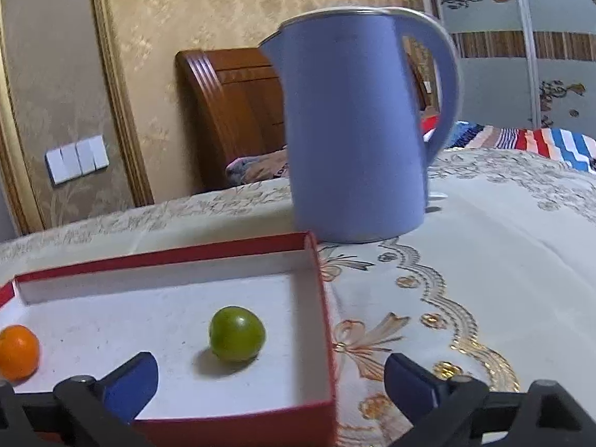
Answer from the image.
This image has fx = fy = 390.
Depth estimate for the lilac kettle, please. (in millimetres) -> Somewhere near 347 millimeters.
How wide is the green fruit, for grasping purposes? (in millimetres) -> Around 33 millimeters across.
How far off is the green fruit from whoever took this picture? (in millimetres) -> About 222 millimeters.
